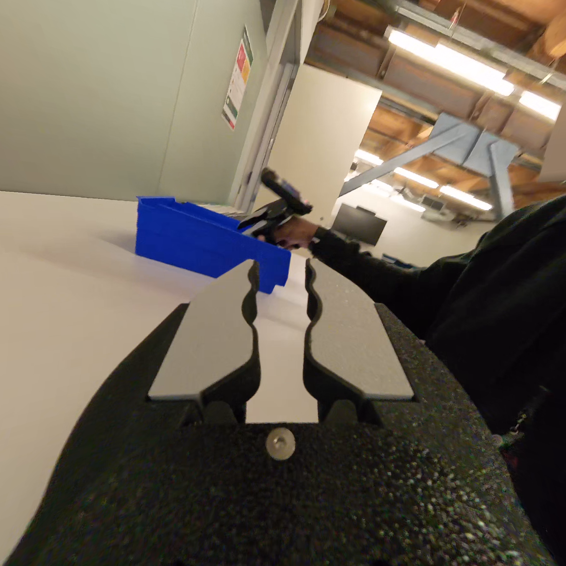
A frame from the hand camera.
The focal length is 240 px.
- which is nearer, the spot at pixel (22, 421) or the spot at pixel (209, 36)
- The spot at pixel (22, 421).
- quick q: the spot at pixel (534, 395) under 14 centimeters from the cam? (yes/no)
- No.
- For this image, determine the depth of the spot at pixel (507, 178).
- About 301.4 centimeters.
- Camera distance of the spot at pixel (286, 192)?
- About 47.9 centimeters.
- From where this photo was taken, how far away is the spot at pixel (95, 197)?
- About 71.1 centimeters.
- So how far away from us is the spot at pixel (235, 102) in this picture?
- About 145.1 centimeters.
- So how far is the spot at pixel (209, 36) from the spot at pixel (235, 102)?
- About 50.1 centimeters.
